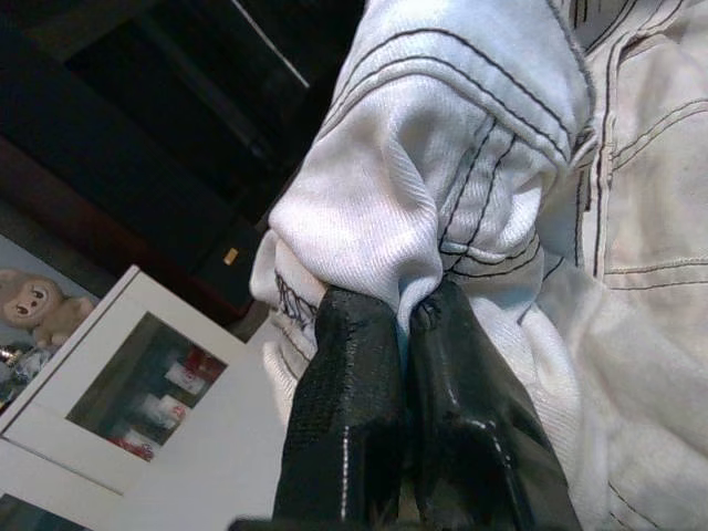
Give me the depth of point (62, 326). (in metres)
Depth: 1.08 m.
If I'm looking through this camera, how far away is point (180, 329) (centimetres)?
98 cm.
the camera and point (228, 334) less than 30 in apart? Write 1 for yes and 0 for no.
0
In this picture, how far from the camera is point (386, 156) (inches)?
It's roughly 3 in from the lens.
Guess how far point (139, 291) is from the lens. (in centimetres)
The camera is 95 cm from point (139, 291).
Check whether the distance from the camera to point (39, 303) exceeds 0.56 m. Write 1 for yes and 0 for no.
1
